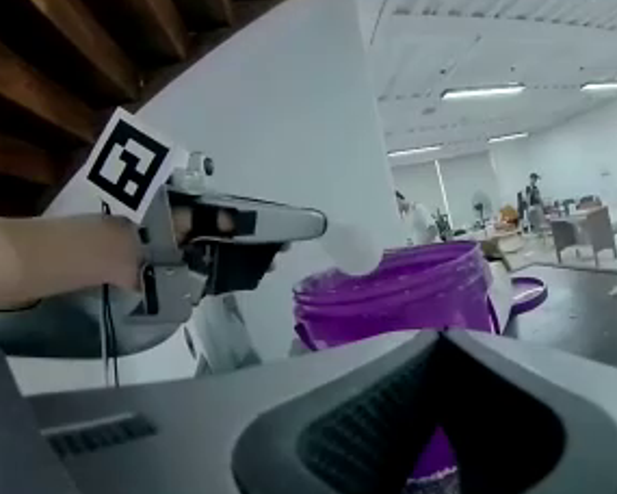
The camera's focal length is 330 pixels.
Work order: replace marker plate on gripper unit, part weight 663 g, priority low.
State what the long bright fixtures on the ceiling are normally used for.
They are normally used to light up the room.

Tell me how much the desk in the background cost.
Can't tell from the photo.

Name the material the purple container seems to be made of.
Plastic, by the look of it.

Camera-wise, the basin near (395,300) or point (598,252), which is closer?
the basin near (395,300)

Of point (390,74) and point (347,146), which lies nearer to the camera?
point (347,146)

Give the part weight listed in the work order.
The work order lists a part weight of 663 g.

